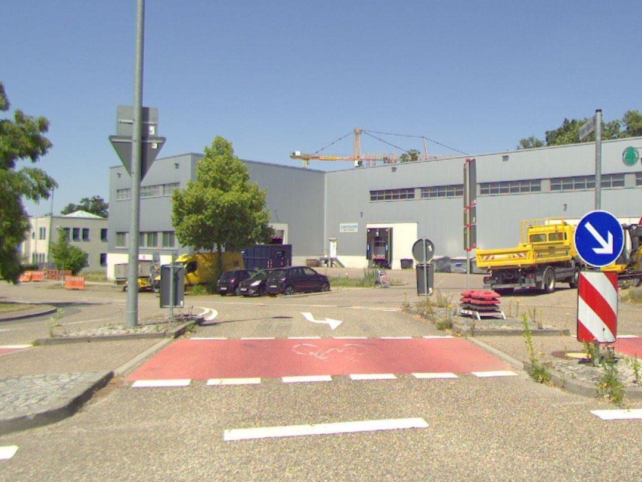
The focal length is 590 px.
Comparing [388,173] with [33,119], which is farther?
[388,173]

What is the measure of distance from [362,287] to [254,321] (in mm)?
19872

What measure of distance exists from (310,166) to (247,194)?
117 feet

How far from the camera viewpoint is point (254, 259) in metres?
53.4

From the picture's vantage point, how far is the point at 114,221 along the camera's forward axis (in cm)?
7276

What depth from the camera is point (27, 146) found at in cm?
2528

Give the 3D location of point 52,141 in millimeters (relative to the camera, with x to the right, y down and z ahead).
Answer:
(-10619, -3855, 24965)

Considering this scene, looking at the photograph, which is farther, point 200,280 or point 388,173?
point 388,173

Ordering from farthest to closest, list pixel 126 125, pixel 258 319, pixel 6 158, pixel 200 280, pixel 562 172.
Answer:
1. pixel 562 172
2. pixel 200 280
3. pixel 6 158
4. pixel 258 319
5. pixel 126 125

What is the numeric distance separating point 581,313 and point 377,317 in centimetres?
530

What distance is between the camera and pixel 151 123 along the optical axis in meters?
9.48

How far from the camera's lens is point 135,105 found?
9.23 meters

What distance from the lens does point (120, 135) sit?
943 centimetres

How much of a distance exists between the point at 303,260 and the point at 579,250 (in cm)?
6454

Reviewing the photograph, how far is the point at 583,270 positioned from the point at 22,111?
23.7m

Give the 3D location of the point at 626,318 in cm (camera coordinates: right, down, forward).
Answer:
(608, 150, 1108)

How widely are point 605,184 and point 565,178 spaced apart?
12.1ft

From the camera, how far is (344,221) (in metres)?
70.3

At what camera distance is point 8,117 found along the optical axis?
78.5ft

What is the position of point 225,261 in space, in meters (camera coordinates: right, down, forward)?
(-6.22, 1.30, 40.31)

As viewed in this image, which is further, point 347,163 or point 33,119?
point 347,163

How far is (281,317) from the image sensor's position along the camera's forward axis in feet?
36.3

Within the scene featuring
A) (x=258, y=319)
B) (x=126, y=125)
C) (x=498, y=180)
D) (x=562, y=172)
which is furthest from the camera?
(x=498, y=180)
